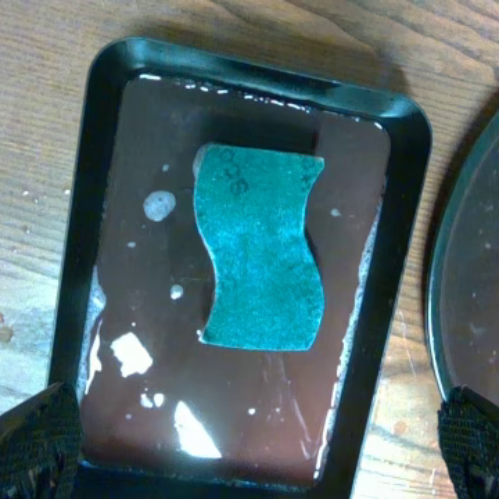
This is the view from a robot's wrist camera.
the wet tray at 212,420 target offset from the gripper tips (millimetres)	31 left, then 160 down, then 147 forward
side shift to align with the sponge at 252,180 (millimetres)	4 left
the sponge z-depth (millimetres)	247
